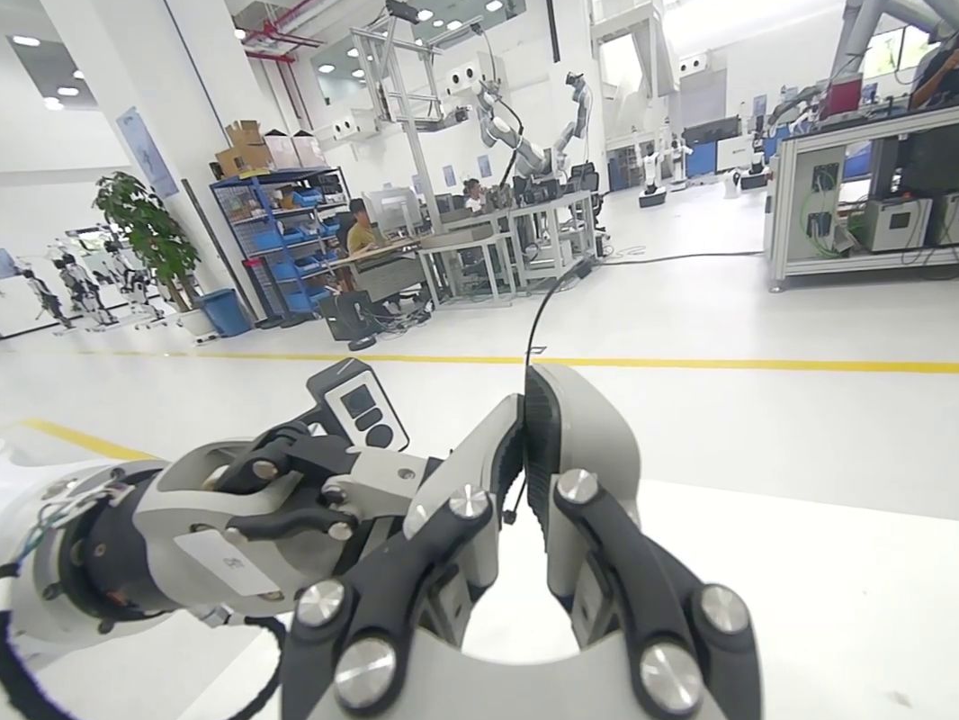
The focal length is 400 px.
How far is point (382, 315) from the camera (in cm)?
389.5
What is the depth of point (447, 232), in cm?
394.4
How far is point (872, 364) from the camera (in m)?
1.775
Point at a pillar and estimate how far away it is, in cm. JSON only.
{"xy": [141, 20], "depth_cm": 361.5}
